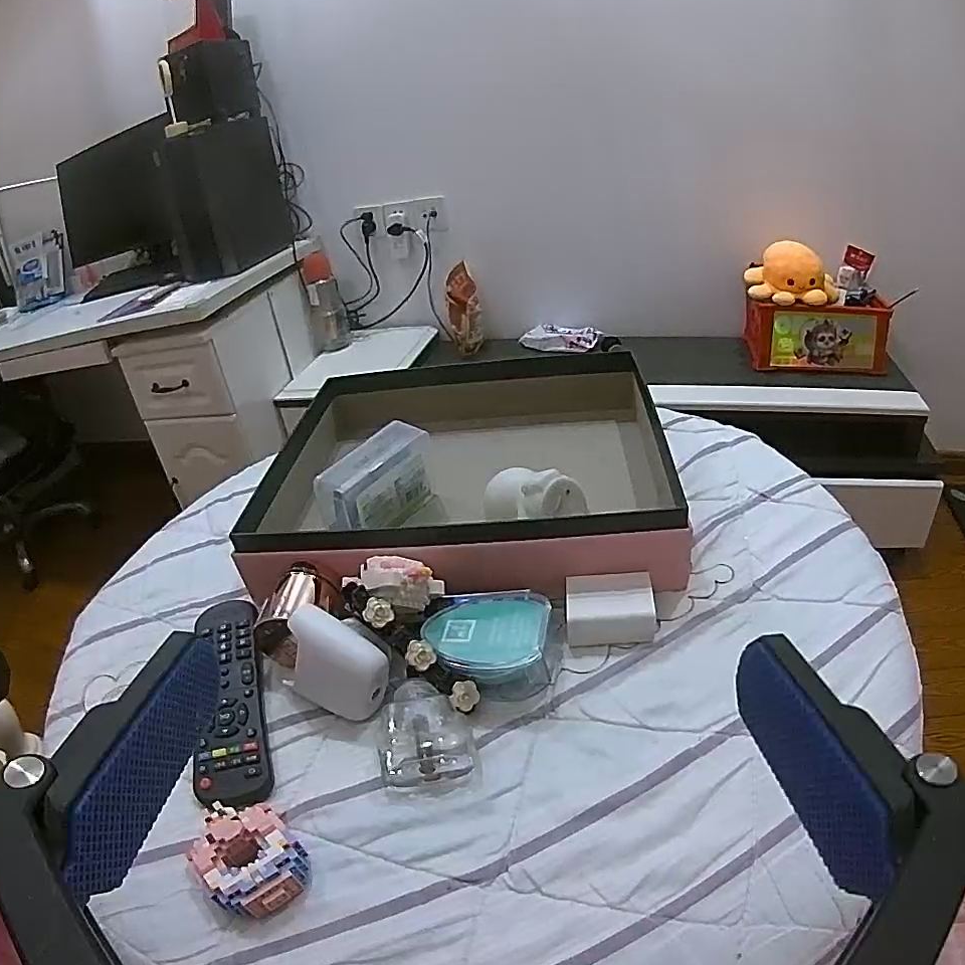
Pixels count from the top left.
- Hit the remote from its left side, as seen in the image: would it move toward the picture's middle?
- yes
- For the slowest grab of the remote, should the gripper parked at the left or right edge of the picture be used?
- right
